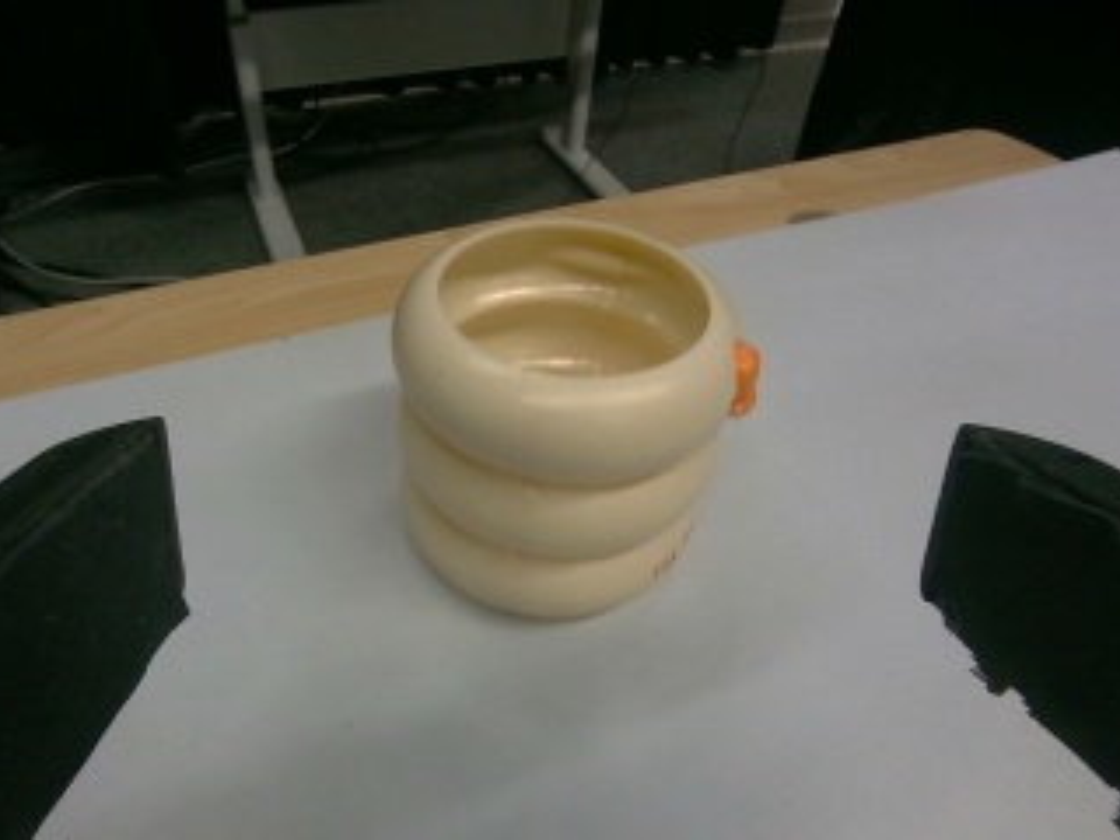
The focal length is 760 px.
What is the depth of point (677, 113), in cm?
217.5
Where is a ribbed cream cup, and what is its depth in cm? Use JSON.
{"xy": [561, 418], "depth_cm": 19.2}
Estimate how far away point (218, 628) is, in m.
0.249
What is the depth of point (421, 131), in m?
2.038
